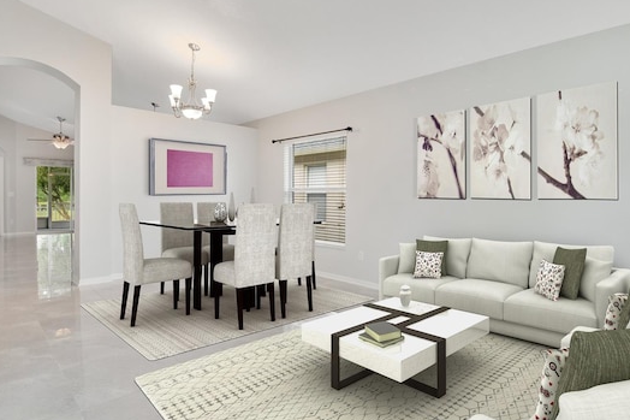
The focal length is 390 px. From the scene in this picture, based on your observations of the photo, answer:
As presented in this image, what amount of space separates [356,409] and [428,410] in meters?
0.40

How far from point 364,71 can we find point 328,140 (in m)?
1.40

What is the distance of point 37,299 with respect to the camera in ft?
15.2

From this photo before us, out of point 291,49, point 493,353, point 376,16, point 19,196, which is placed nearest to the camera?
point 493,353

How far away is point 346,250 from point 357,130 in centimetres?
170

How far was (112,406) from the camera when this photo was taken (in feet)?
7.49

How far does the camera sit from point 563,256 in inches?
124

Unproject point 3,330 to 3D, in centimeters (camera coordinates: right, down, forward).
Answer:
(-270, 104, 355)

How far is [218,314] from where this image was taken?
12.6 feet

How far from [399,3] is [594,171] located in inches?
89.0

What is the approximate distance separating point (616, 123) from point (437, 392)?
8.96ft

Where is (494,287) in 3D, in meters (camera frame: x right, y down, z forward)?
(1.58, 0.67, 3.41)

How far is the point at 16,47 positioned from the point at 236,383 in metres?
4.88

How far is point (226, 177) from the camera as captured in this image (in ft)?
23.0

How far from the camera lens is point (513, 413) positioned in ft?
6.92

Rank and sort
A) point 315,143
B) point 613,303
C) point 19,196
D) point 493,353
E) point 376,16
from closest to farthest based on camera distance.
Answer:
point 613,303 < point 493,353 < point 376,16 < point 315,143 < point 19,196

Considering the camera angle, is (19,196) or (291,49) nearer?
(291,49)

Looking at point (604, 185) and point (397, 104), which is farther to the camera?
point (397, 104)

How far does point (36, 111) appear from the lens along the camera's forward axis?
9.06 meters

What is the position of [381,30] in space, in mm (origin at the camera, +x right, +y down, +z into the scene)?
(676, -1810, 3911)

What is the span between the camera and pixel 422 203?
15.3 feet

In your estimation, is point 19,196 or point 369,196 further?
point 19,196

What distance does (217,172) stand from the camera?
6913 millimetres
